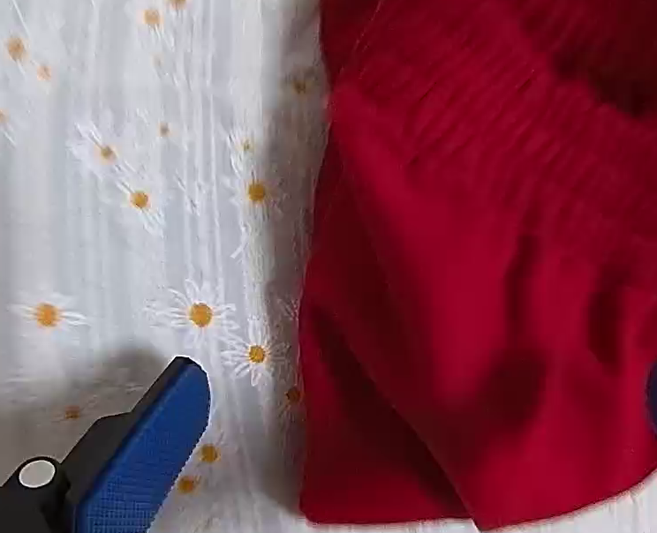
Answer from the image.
- Which one's further back, pixel (x=92, y=404) or pixel (x=296, y=321)? Tell me briefly.
- In this photo, of pixel (x=92, y=404) and pixel (x=296, y=321), the more distant one is pixel (x=296, y=321).
- For this image, determine the depth of pixel (x=265, y=274). I need it in cm. No need to be exact. Tell me briefly.
- The depth of pixel (x=265, y=274) is 14 cm.
- Pixel (x=11, y=304): less than 6 cm from camera?
- No
- How far is pixel (x=296, y=321) from pixel (x=26, y=58), in cm? No need to be exact. Tell me briefly.
- Taking depth into account, pixel (x=296, y=321) and pixel (x=26, y=58) are 10 cm apart.
- Depth to pixel (x=26, y=58), please. I need it in cm. No need to be exact. Tell me briefly.
- From the lens, pixel (x=26, y=58) is about 12 cm away.
